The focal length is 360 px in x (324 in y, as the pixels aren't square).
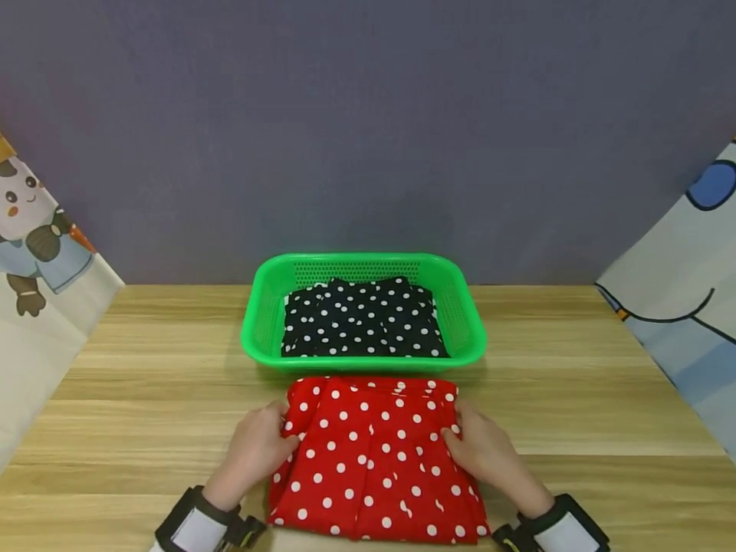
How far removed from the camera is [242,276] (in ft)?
2.417

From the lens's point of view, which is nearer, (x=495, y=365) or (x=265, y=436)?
(x=265, y=436)

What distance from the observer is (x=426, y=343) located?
587 mm

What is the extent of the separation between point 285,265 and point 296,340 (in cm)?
17.3

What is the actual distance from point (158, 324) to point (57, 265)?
197mm

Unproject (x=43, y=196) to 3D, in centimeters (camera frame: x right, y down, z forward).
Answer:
(-50.4, -13.8, 50.5)

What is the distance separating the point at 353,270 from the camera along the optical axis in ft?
2.299

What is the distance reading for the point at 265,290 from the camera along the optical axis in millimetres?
633

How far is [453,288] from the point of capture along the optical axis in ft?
2.157

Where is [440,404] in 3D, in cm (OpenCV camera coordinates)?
(9.9, 19.7, 51.0)

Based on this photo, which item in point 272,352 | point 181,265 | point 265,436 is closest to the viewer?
point 265,436

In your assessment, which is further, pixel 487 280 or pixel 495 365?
pixel 487 280

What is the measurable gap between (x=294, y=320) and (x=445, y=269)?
0.954 feet

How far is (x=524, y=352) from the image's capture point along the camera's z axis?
0.666 meters

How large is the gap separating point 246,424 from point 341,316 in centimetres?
26.9

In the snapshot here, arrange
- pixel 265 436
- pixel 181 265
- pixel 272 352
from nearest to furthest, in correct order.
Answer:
pixel 265 436, pixel 272 352, pixel 181 265

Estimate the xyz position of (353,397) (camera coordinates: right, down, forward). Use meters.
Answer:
(-0.022, 0.190, 0.501)

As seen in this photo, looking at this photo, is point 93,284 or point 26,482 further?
point 93,284

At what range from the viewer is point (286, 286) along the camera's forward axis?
69.3 centimetres

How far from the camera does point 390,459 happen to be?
46.9 centimetres

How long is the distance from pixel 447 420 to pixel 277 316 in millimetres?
348

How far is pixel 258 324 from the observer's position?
0.579m

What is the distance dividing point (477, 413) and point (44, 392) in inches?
25.67
